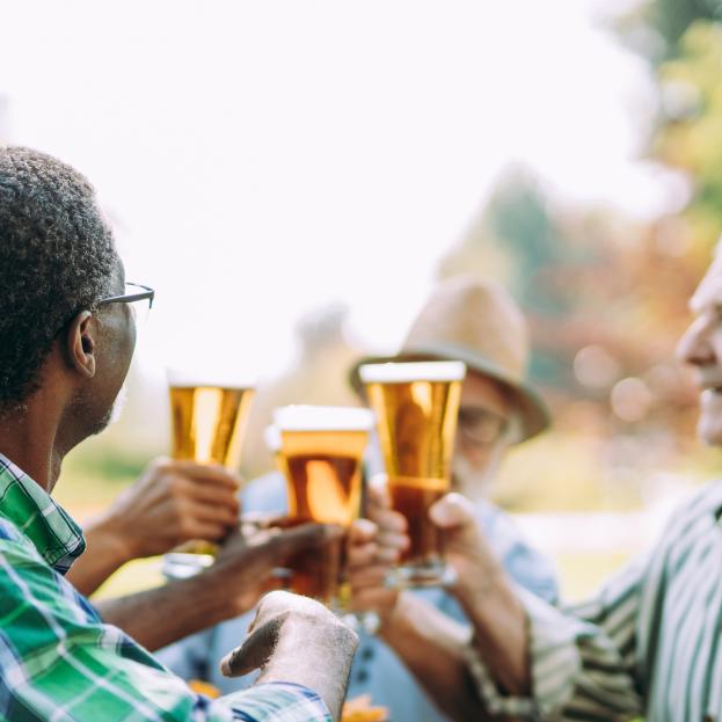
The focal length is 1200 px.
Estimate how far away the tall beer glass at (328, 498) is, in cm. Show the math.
Opposite edges: (328, 406), (301, 595)
Actual size ≈ 35.5 cm
Size in pixels = √((328 − 301)² + (595 − 406)²) = 191 px
Distance from the camera = focal length × actual size / size in pixels = 1200 × 35.5 / 191 = 223.0 cm
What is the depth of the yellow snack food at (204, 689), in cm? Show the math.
Opposite edges: (188, 683), (220, 694)
Actual size ≈ 6.5 cm
Size in pixels = √((220 − 188)² + (694 − 683)²) = 34 px
Distance from the camera = focal length × actual size / size in pixels = 1200 × 6.5 / 34 = 229.4 cm
